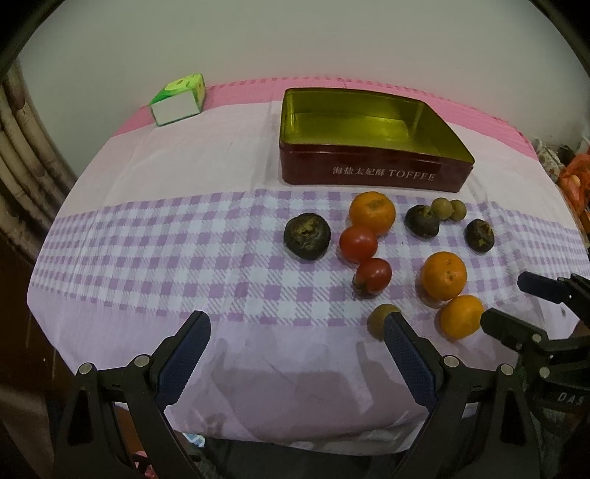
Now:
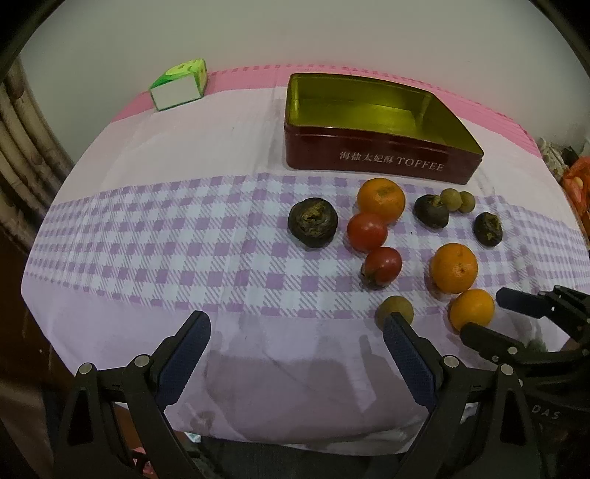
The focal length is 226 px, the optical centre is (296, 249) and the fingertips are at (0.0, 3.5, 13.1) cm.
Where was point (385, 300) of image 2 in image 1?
[376, 308]
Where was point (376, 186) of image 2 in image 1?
[366, 200]
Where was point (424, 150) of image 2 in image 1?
[415, 161]
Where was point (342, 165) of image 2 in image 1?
[335, 179]
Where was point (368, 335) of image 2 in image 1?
[362, 341]
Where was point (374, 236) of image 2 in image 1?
[364, 248]
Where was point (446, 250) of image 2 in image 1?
[435, 259]
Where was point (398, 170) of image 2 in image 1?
[390, 181]
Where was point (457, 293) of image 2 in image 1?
[447, 299]
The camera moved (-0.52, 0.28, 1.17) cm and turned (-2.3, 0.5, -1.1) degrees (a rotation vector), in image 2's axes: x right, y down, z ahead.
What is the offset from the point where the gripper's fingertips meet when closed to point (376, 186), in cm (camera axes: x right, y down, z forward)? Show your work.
Same point in image 1: (366, 200)
Lens distortion: too large to triangulate
Depth ~ 17.1 cm
Right of the camera ~ 6.5 cm
Down from the camera ~ -5.1 cm
From the fingertips = (right, down, depth) - fingertips = (6.5, -5.1, 17.1) - (0.0, 3.5, 13.1) = (6.5, -8.6, 4.0) cm
Between the fingers? no
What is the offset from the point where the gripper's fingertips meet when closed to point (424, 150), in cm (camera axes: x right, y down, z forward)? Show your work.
Same point in image 1: (415, 161)
Lens distortion: too large to triangulate
Depth ~ 18.6 cm
Right of the camera ~ 13.0 cm
Down from the camera ~ -10.0 cm
From the fingertips = (right, down, depth) - fingertips = (13.0, -10.0, 18.6) - (0.0, 3.5, 13.1) = (13.0, -13.5, 5.5) cm
Between the fingers? no
